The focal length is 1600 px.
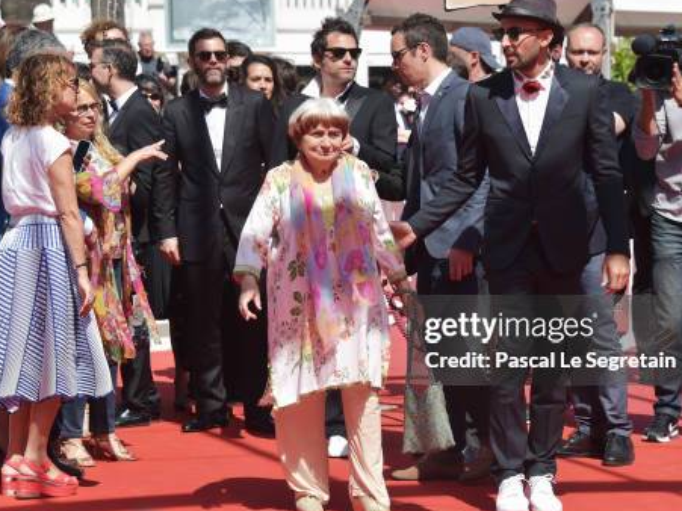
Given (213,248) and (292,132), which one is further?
(213,248)

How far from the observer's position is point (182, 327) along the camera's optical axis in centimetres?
900

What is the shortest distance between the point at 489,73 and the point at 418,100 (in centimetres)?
91

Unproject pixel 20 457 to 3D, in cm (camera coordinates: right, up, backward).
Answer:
(-135, -85, -674)

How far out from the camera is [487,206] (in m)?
6.55

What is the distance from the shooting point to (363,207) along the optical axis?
638 centimetres

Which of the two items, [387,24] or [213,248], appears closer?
[213,248]

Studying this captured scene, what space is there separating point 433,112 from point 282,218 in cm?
105

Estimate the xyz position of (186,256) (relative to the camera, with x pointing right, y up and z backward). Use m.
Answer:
(-0.81, 0.00, -8.37)

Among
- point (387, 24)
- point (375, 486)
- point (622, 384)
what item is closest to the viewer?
point (375, 486)

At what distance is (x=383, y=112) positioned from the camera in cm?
800

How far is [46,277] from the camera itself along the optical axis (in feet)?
21.8

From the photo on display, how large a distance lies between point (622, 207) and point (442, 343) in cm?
103

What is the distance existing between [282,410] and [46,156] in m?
1.43

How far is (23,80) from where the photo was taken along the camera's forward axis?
21.9 ft

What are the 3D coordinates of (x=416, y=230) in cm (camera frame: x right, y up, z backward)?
(32, 10, -671)

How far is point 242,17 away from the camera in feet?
43.4

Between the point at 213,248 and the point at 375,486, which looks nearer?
the point at 375,486

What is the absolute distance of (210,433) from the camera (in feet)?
27.6

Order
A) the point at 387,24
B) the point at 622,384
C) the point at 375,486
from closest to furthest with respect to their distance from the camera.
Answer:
the point at 375,486
the point at 622,384
the point at 387,24

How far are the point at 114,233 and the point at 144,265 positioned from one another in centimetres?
145

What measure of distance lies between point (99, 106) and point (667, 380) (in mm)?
3100

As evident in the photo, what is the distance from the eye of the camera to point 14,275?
261 inches
